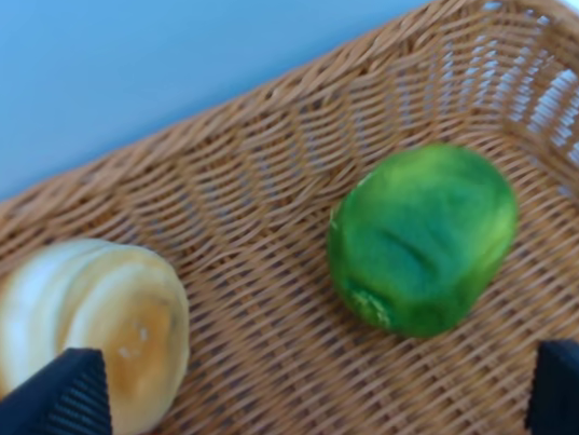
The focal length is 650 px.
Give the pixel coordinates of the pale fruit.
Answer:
(88, 328)

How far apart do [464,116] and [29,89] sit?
225 millimetres

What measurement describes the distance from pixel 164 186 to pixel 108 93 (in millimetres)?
44

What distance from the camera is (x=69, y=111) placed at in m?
0.266

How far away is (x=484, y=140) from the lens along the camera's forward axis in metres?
0.359

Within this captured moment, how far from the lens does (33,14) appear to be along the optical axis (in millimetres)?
223

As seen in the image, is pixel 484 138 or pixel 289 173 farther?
pixel 484 138

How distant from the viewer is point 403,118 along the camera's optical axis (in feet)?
1.112

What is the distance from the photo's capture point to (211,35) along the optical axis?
0.903 feet

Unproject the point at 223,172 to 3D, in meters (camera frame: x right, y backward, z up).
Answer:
(-0.029, -0.289, 0.020)

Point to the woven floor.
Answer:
(264, 364)

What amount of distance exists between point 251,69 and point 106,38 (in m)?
0.078

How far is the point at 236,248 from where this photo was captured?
32.8 cm

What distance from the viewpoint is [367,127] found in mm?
325

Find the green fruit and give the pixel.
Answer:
(422, 240)

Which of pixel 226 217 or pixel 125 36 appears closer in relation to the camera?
pixel 125 36

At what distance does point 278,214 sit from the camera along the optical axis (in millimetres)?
334

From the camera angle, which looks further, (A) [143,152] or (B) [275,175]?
(B) [275,175]

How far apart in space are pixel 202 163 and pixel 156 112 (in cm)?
3.4

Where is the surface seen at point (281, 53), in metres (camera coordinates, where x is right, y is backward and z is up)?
(-0.004, -0.308, 0.078)
